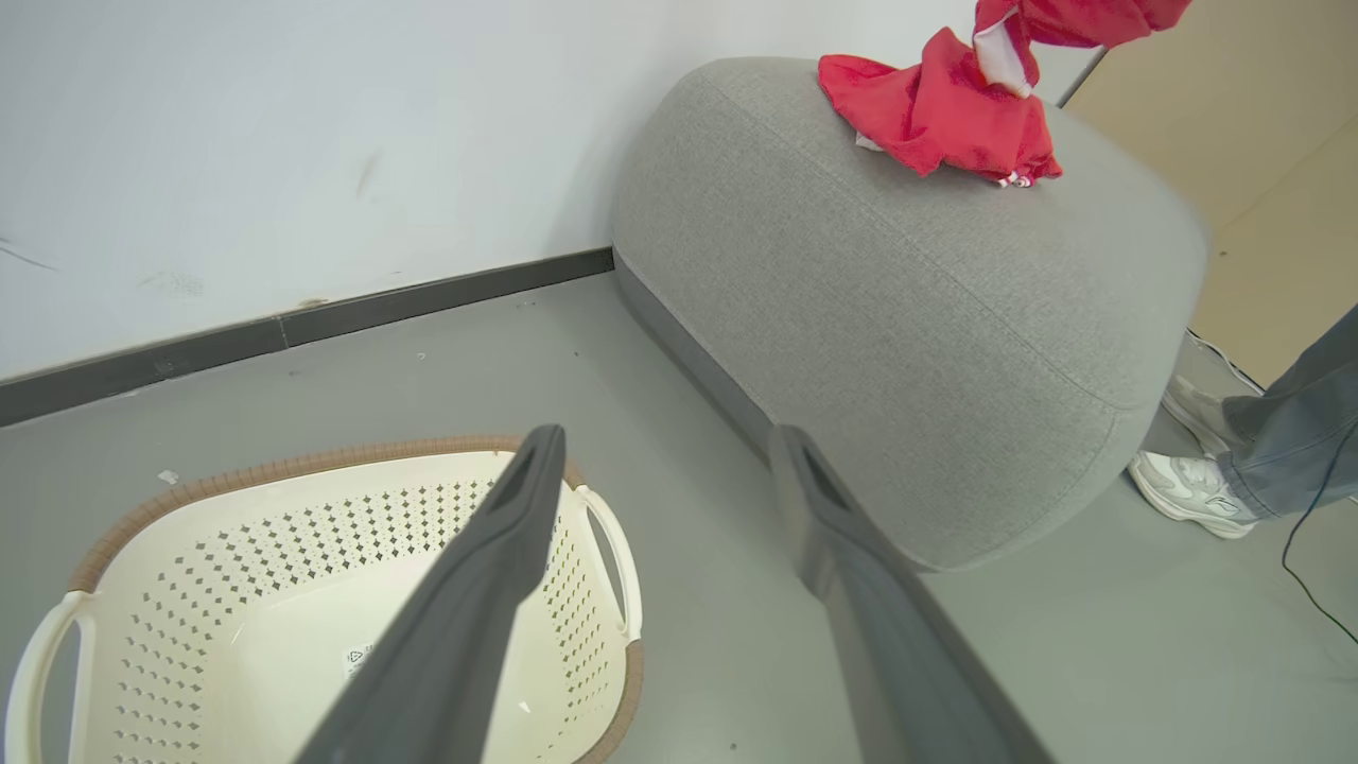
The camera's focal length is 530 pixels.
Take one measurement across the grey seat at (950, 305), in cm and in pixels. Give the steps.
Real size: about 51.0 cm
Endpoints: (669, 95), (1137, 445)
Apparent size = sqrt((1137 - 669)^2 + (445 - 95)^2) = 584 px
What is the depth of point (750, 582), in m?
0.535
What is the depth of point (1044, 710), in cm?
55.6
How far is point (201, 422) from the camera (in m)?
0.457
